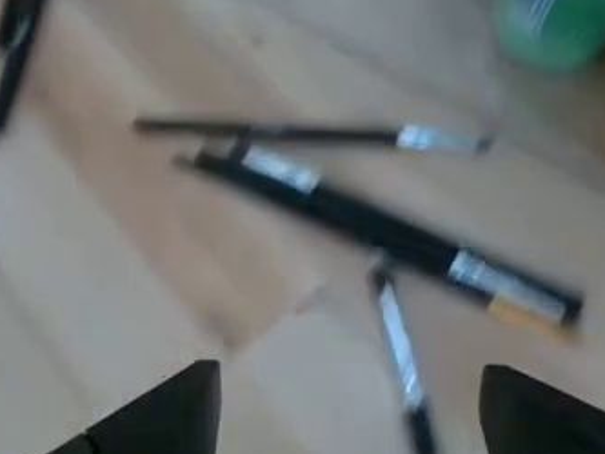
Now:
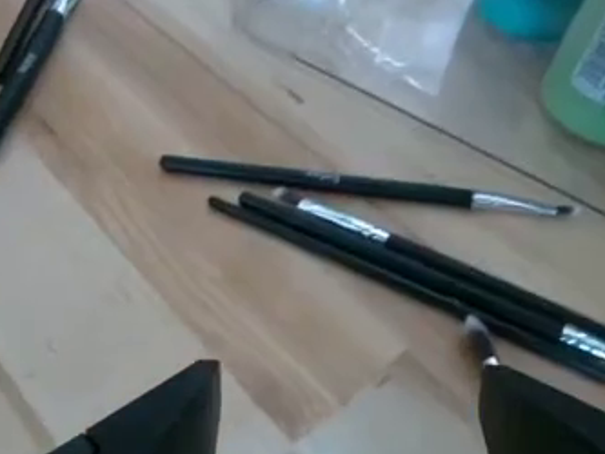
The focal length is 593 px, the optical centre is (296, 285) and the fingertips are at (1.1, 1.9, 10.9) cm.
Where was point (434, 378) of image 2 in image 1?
[342, 304]
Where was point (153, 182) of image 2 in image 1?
[131, 140]
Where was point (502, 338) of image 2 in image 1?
[404, 268]
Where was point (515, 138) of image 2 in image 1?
[455, 66]
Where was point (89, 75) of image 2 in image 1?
[77, 33]
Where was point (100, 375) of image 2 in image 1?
[94, 310]
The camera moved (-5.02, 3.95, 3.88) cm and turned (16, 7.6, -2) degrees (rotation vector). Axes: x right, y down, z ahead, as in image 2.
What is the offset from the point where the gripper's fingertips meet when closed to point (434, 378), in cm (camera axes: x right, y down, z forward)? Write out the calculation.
Match in image 1: (342, 304)
Lens distortion: small
Corrected for the turn = (342, 304) rotated by (-16, -7.6, 2) degrees = (259, 476)
Disparity in x = 259 - 434 = -175 px
Pixels from centre = 259 - 296 = -37 px
Depth = (focal length * move right - pixels from centre * move ahead) / disparity = (593 * (-5.02) - (-37) * 3.88) / (-175) = (-2976.86 - (-143.56)) / (-175) = -2833.3 / (-175) = 16.2 cm
Right of the camera = (x - centre x) * depth / focal length = (434 - 296) * 16.2 / 593 = 3.8 cm
Down from the camera = (y - centre y) * depth / focal length = (378 - 285) * 16.2 / 593 = 2.5 cm
Offset = (right, down, depth) - fingertips = (3.8, 2.5, 16.2) - (1.1, 1.9, 10.9) = (2.7, 0.6, 5.3) cm
Between the fingers? no
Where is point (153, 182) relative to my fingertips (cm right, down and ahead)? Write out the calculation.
Match in image 1: (131, 140)
Lens distortion: small
Corrected for the turn = (131, 140) rotated by (-16, -7.6, 2) degrees = (51, 299)
Disparity in y = 299 - 182 = 117 px
Pixels from centre = 299 - 285 = 14 px
Depth = (focal length * move down - pixels from centre * move ahead) / disparity = (593 * 3.95 - 14 * 3.88) / 117 = (2342.35 - 54.32) / 117 = 2288.03 / 117 = 19.6 cm
Right of the camera = (x - centre x) * depth / focal length = (153 - 296) * 19.6 / 593 = -4.7 cm
Down from the camera = (y - centre y) * depth / focal length = (182 - 285) * 19.6 / 593 = -3.4 cm
Offset = (right, down, depth) - fingertips = (-4.7, -3.4, 19.6) - (1.1, 1.9, 10.9) = (-5.8, -5.3, 8.7) cm
Between the fingers? no
